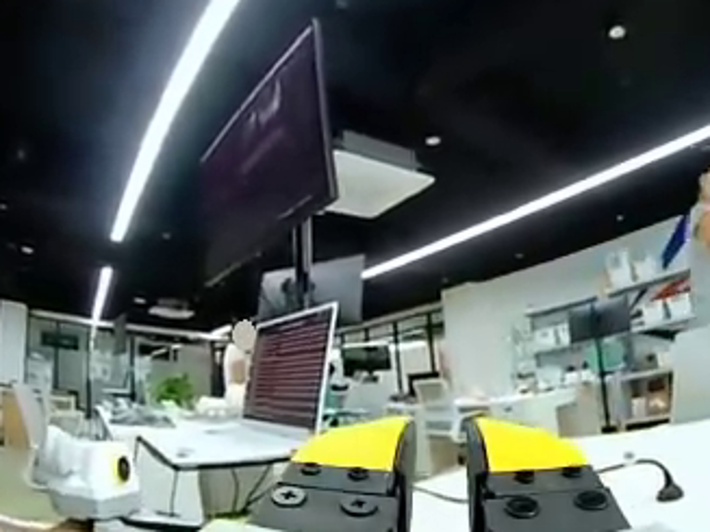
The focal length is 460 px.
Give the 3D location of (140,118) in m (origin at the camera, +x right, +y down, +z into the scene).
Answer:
(-1.718, -1.067, 3.143)

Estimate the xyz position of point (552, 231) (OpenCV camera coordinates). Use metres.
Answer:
(2.325, -0.386, 5.028)

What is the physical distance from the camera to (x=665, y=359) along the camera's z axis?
422.8cm

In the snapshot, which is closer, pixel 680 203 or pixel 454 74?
pixel 454 74

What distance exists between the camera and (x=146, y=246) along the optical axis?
5.328m

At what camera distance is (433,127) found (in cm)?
346.8

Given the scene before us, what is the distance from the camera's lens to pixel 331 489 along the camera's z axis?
3.07 inches

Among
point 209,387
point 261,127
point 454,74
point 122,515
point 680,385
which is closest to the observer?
point 122,515

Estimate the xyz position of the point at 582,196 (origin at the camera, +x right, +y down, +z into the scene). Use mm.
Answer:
(2410, -714, 4377)

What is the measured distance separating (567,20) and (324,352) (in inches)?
104.04

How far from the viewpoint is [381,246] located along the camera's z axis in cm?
547.3

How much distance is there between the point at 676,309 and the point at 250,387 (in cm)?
499.6

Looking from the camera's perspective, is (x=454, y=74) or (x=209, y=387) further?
(x=209, y=387)

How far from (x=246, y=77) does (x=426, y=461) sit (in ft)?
11.020

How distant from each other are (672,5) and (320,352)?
295.3cm

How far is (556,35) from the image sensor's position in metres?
2.447

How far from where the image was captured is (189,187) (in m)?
4.183

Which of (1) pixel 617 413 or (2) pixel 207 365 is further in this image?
(2) pixel 207 365

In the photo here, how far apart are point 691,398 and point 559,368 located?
4.057 metres

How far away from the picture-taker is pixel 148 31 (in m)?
2.367

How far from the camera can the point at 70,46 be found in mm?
2384

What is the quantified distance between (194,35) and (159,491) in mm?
1999

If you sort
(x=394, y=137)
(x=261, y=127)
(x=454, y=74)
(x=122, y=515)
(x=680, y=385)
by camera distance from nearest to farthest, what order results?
1. (x=122, y=515)
2. (x=261, y=127)
3. (x=680, y=385)
4. (x=454, y=74)
5. (x=394, y=137)
